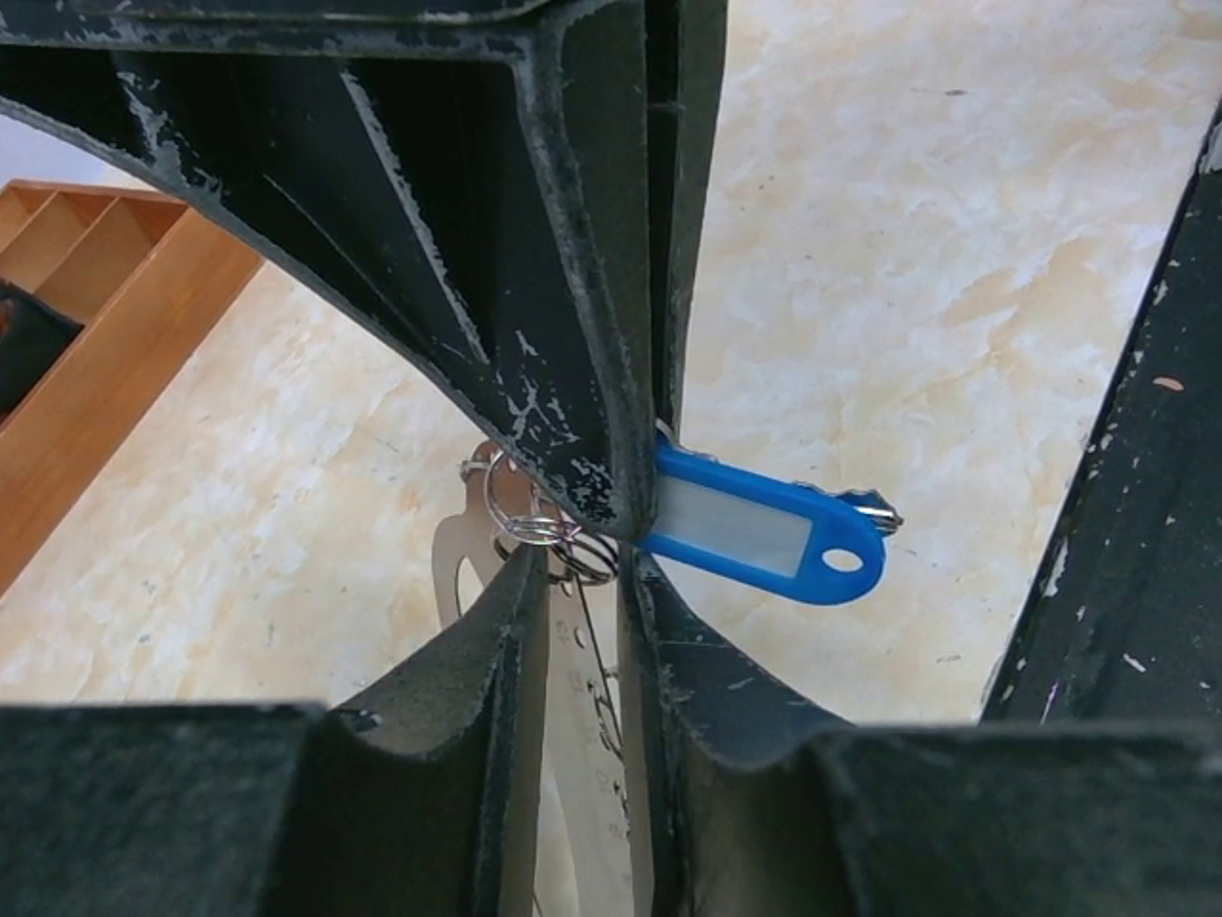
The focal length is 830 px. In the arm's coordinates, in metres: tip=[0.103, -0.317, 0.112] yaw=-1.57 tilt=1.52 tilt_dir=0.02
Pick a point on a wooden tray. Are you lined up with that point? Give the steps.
Wooden tray: pixel (94, 247)
Where the gripper would land if lowered straight down: (582, 565)
Offset right in the picture: about -0.324 m
Offset up in the picture: about 0.306 m
Picture right, in the arm's axes = (cos(yaw), sin(yaw)) = (cos(-1.57), sin(-1.57)) = (0.001, -1.000)
Picture up, in the arm's axes = (-sin(yaw), cos(yaw)) = (1.000, 0.001)
Move = offset right * picture right + offset up * picture up = -0.324 * (0.001, -1.000) + 0.306 * (1.000, 0.001) = (0.306, 0.324) m
Target = tip + move = (0.103, -0.317) + (0.306, 0.324) = (0.409, 0.007) m
Distance to move = sqrt(0.306^2 + 0.324^2) = 0.446 m
Lined up (within 0.02 m)? 0.446 >= 0.02, so no
